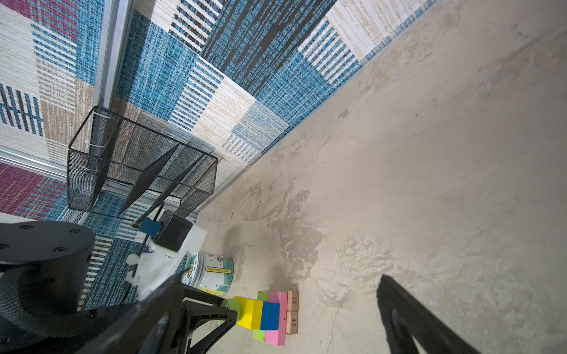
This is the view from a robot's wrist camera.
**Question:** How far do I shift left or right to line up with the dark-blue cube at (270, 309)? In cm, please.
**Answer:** 1.1 cm left

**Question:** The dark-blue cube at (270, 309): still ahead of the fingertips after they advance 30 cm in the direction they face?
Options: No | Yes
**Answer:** No

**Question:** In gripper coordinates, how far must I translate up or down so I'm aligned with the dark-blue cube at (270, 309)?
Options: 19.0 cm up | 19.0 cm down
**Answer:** 19.0 cm down

